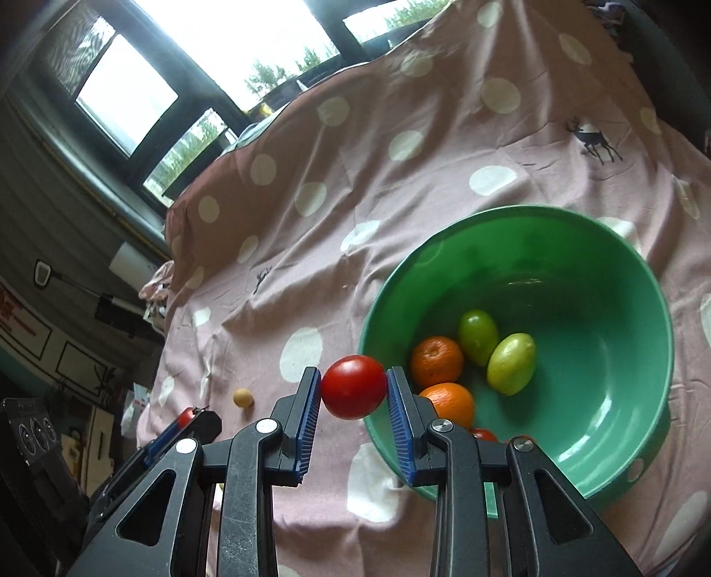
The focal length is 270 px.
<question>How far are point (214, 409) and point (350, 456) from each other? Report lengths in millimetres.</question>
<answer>231 mm.</answer>
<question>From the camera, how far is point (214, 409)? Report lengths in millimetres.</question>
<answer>334 mm.</answer>
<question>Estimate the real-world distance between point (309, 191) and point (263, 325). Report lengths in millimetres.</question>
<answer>270 mm.</answer>
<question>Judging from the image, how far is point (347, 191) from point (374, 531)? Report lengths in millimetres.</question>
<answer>457 mm.</answer>
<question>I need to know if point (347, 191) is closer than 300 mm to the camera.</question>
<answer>No.</answer>
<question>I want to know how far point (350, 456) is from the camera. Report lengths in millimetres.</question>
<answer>214 mm.</answer>
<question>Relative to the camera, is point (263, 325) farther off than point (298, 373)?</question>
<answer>Yes.</answer>
